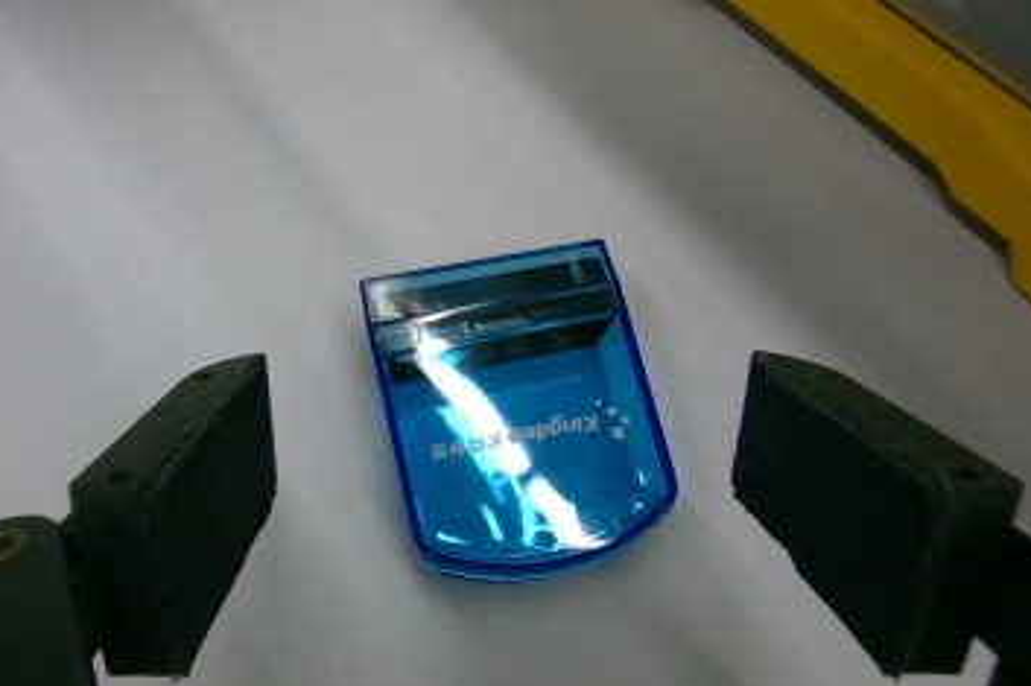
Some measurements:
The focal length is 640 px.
Query: how wide would u say the blue case near (509, 413) is
(in m) No need to be exact. Just the number.
Result: 0.05
Query: Report the depth value at the blue case near (509, 413). (in m) No need to be exact. Just the number.
Result: 0.11
